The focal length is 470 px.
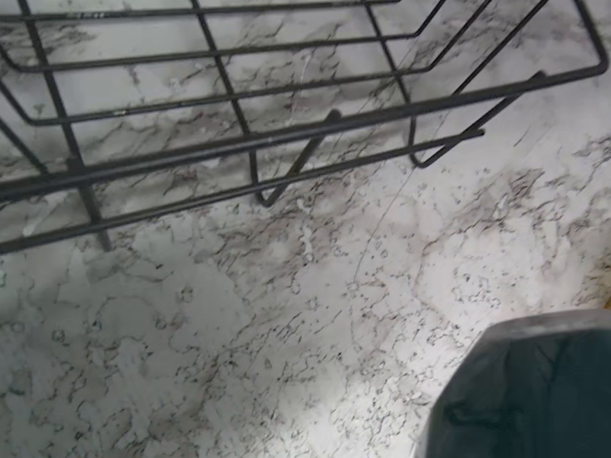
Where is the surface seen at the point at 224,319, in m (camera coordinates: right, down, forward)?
(-0.041, 0.047, 0.257)

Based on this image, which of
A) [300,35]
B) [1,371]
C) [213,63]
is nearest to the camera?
[1,371]

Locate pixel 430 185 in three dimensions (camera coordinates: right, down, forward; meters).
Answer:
(0.088, -0.027, 0.319)

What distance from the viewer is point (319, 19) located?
0.344 meters

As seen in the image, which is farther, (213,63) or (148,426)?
(213,63)

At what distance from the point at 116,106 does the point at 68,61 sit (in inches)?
1.22

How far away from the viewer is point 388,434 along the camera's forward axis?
25.1 centimetres

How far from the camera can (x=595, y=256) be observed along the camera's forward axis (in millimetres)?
335

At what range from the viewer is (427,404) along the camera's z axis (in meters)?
0.262

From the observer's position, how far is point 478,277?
0.302m

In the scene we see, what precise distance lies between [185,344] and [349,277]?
9.8 cm

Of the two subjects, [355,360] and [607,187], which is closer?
[355,360]

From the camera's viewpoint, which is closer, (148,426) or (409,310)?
(148,426)

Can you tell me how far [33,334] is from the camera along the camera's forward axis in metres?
0.237

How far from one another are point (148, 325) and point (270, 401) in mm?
70

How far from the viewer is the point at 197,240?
27.0 cm

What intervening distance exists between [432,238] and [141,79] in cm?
19.1

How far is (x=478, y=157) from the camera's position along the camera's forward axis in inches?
13.34

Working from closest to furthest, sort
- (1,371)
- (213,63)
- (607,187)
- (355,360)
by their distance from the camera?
(1,371) → (355,360) → (213,63) → (607,187)

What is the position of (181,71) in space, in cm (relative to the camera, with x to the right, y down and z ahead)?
(-6.7, -8.2, 30.5)

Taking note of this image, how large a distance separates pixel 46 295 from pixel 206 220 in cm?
8.1

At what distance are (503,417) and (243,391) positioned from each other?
0.186 m

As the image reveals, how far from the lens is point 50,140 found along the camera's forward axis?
0.273 metres
